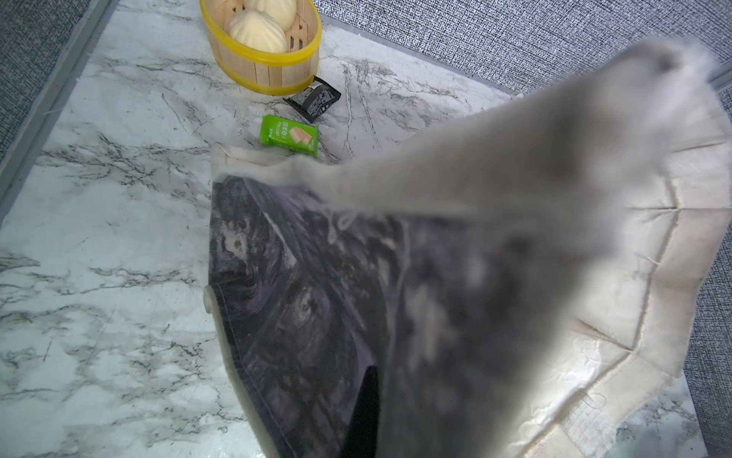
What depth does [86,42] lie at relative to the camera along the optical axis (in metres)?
0.334

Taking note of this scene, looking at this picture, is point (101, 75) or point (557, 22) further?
point (557, 22)

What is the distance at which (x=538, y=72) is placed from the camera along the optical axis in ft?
1.980

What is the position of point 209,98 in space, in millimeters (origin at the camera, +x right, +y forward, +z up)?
(-235, 366, 179)

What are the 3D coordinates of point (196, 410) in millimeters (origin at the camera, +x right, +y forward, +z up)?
(-187, 269, -176)

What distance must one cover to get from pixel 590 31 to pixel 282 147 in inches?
26.08

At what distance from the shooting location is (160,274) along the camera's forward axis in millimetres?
291

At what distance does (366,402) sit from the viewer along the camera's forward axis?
6.9cm

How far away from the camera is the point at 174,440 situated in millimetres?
257

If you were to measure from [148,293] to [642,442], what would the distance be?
793 mm

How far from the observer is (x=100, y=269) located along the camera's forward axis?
276mm

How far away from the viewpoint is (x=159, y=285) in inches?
11.34

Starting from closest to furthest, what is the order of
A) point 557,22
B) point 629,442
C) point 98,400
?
1. point 98,400
2. point 629,442
3. point 557,22

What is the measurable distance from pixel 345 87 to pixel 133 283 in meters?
0.402

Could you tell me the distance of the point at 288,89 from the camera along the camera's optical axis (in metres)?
0.396

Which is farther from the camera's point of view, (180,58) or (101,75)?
(180,58)

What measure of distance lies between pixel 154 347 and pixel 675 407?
2.869ft

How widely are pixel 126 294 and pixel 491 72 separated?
0.760m

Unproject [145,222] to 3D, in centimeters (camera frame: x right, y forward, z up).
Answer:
(-26.9, 30.0, 1.0)

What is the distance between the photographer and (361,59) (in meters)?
0.482

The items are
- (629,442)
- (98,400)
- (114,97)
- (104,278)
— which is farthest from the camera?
(629,442)

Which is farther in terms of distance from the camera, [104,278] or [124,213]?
[124,213]

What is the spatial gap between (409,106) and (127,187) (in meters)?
0.444
